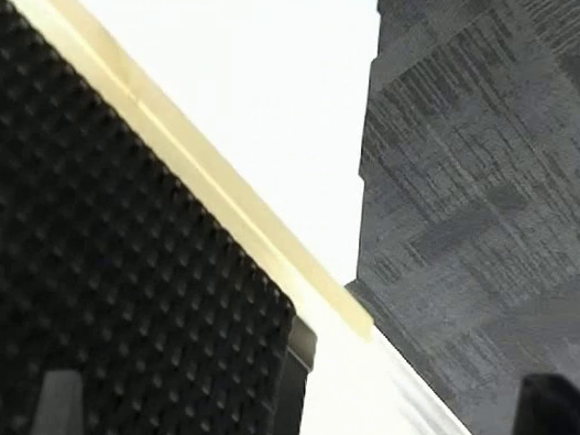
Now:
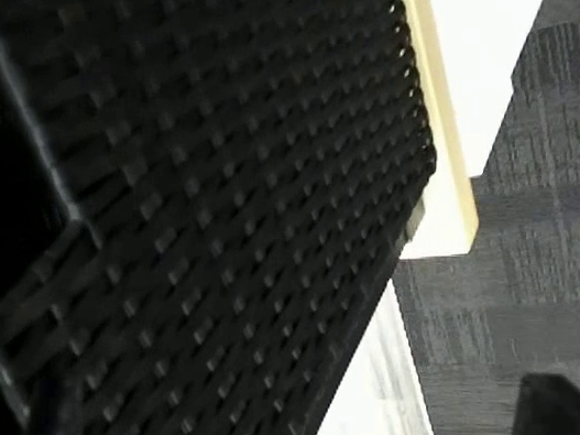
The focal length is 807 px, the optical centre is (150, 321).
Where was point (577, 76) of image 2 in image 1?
[452, 99]
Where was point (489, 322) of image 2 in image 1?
[489, 335]
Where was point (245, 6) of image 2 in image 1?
[26, 311]
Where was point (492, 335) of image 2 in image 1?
[498, 346]
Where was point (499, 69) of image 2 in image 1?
[341, 169]
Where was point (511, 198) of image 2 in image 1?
[450, 221]
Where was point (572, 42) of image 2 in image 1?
[433, 73]
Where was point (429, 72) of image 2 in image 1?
[256, 227]
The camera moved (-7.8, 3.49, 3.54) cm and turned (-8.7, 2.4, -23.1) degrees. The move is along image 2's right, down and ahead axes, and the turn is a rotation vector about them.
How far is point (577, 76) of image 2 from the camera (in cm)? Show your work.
Match in image 1: (452, 99)
Lens distortion: small
Corrected for the turn = (452, 99) rotated by (8.7, -2.4, 23.1) degrees = (515, 106)
Disparity in x = 515 - 577 = -62 px
Pixels from centre = 515 - 150 = 365 px
Depth = (focal length * move right - pixels from centre * move ahead) / disparity = (807 * (-7.8) - 365 * 3.54) / (-62) = (-6294.6 - 1292.1) / (-62) = -7586.7 / (-62) = 122.4 cm
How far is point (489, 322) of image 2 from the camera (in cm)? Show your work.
Match in image 1: (489, 335)
Lens distortion: small
Corrected for the turn = (489, 335) rotated by (8.7, -2.4, 23.1) degrees = (442, 339)
Disparity in x = 442 - 489 = -47 px
Pixels from centre = 442 - 150 = 292 px
Depth = (focal length * move right - pixels from centre * move ahead) / disparity = (807 * (-7.8) - 292 * 3.54) / (-47) = (-6294.6 - 1033.68) / (-47) = -7328.28 / (-47) = 155.9 cm
